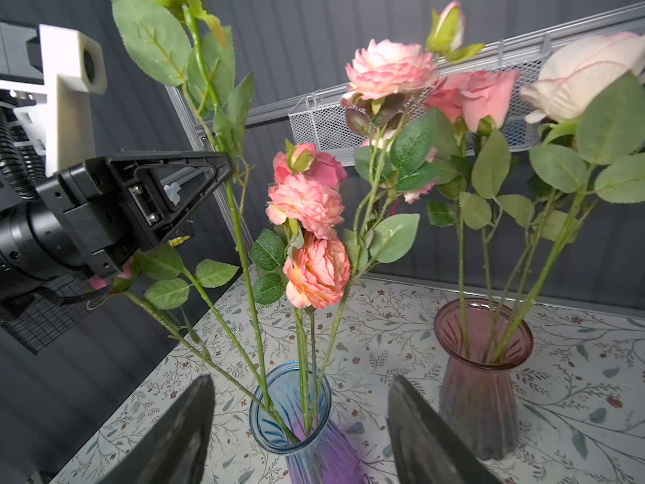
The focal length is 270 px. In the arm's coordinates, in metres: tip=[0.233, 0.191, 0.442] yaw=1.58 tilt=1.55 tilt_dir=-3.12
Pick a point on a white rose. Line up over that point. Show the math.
White rose: at (593, 61)
Where the gripper would land: below the picture
Offset right in the picture ≈ 0.249 m
Offset up in the picture ≈ 0.183 m
Picture right, in the arm's axes = (cos(yaw), sin(yaw)) = (cos(1.58), sin(1.58)) = (-0.009, 1.000)
Picture up, in the arm's axes = (-sin(yaw), cos(yaw)) = (-1.000, -0.009)
Move = offset right × picture right + offset up × picture up = 0.249 × (-0.009, 1.000) + 0.183 × (-1.000, -0.009) = (-0.185, 0.247) m
Goal = tip + move = (0.233, 0.191) + (-0.185, 0.247) = (0.048, 0.438) m
Length of the move = √((-0.185)² + 0.247²) = 0.309 m
Lined up already (within 0.02 m)? 0.309 ≥ 0.02, so no
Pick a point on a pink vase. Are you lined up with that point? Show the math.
Pink vase: at (477, 402)
Where the gripper would land: below the picture
Offset right in the picture ≈ 0.150 m
Offset up in the picture ≈ 0.151 m
Picture right, in the arm's axes = (cos(yaw), sin(yaw)) = (cos(1.58), sin(1.58)) = (-0.009, 1.000)
Picture up, in the arm's axes = (-sin(yaw), cos(yaw)) = (-1.000, -0.009)
Move = offset right × picture right + offset up × picture up = 0.150 × (-0.009, 1.000) + 0.151 × (-1.000, -0.009) = (-0.152, 0.149) m
Goal = tip + move = (0.233, 0.191) + (-0.152, 0.149) = (0.081, 0.340) m
Length of the move = √((-0.152)² + 0.149²) = 0.213 m
Lined up (within 0.02 m)? 0.213 ≥ 0.02, so no
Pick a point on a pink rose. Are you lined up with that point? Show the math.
Pink rose: at (316, 271)
Where the gripper would land: below the picture
Offset right in the picture ≈ 0.000 m
Offset up in the picture ≈ 0.148 m
Picture right, in the arm's axes = (cos(yaw), sin(yaw)) = (cos(1.58), sin(1.58)) = (-0.009, 1.000)
Picture up, in the arm's axes = (-sin(yaw), cos(yaw)) = (-1.000, -0.009)
Move = offset right × picture right + offset up × picture up = 0.000 × (-0.009, 1.000) + 0.148 × (-1.000, -0.009) = (-0.148, -0.001) m
Goal = tip + move = (0.233, 0.191) + (-0.148, -0.001) = (0.085, 0.190) m
Length of the move = √((-0.148)² + (-0.001)²) = 0.148 m
Lined up (within 0.02 m)? 0.148 ≥ 0.02, so no
